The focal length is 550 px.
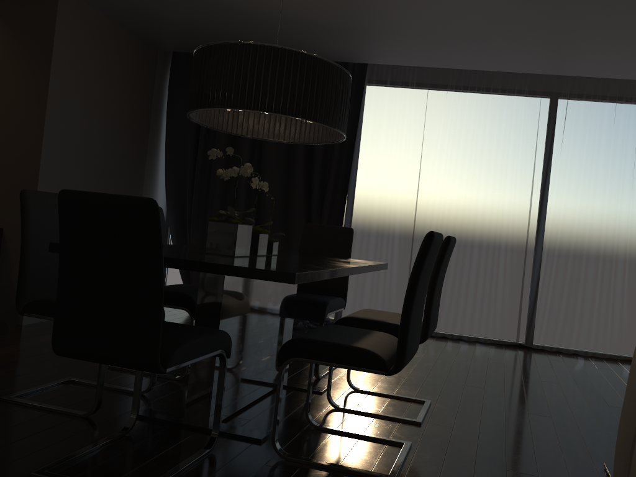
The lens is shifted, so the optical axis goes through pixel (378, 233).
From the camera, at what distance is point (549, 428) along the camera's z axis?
2.92 metres

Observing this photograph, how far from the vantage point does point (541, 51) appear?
169 inches

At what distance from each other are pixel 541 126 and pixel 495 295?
170 cm

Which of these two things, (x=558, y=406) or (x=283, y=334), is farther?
(x=558, y=406)

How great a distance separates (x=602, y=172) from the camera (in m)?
5.18

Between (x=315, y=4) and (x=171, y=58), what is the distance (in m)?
2.41

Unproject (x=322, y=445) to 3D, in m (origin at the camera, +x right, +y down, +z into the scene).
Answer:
(-0.24, 0.91, 2.36)

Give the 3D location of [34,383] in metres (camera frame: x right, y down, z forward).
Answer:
(-1.73, 0.76, 2.75)

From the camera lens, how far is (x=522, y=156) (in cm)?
526

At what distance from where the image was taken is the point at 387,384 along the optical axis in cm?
344

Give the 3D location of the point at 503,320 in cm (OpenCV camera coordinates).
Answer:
(120, 84, 526)

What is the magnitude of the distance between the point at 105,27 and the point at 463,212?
354 centimetres

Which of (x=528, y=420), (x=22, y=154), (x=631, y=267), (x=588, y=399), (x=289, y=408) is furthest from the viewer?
(x=631, y=267)

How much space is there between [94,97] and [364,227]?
8.64 feet

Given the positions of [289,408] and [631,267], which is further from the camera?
[631,267]

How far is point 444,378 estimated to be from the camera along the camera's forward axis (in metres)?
3.75

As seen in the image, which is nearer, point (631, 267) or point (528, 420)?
point (528, 420)

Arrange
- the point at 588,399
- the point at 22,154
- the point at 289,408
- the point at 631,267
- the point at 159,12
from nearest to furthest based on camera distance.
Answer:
1. the point at 289,408
2. the point at 588,399
3. the point at 22,154
4. the point at 159,12
5. the point at 631,267

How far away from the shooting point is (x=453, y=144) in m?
5.36

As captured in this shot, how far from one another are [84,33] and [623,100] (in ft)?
15.6

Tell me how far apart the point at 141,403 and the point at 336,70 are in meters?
1.85

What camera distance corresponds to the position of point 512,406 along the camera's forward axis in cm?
325

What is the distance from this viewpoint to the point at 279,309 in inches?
119
